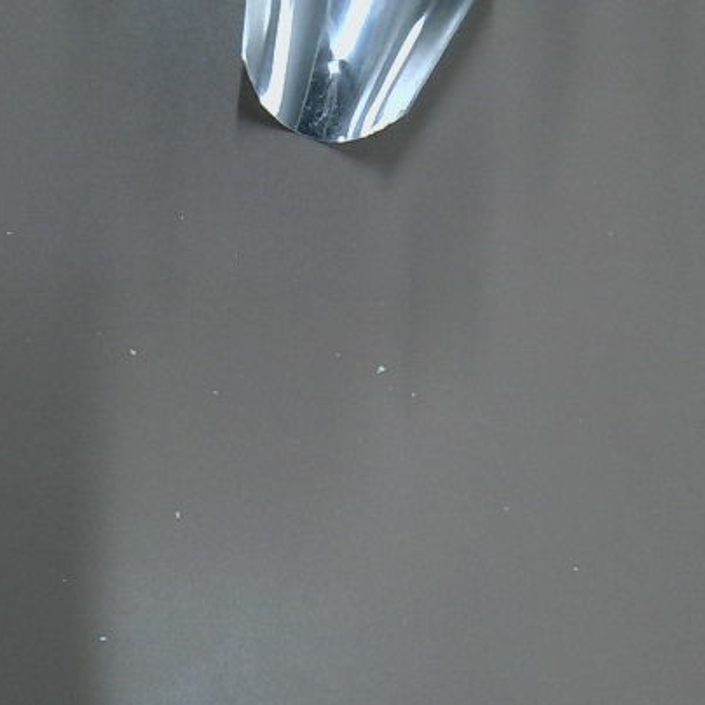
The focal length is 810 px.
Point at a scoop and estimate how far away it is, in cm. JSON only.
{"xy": [339, 68], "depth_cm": 31.7}
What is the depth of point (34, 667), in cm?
33.6
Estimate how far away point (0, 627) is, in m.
0.334
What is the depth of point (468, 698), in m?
0.350
